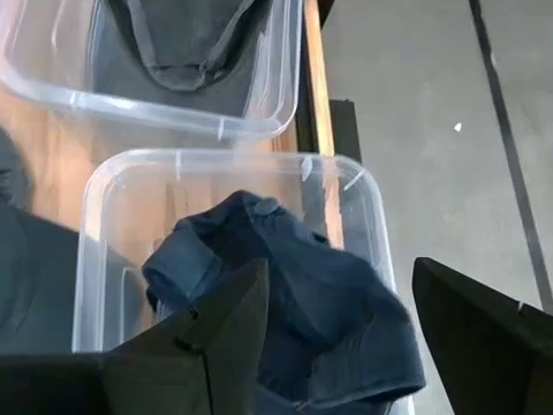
How far does the TCP still need to travel forward to reach the level of the dark blue denim cap at [340, 363] in centimetres? Number only.
Answer:
6.9
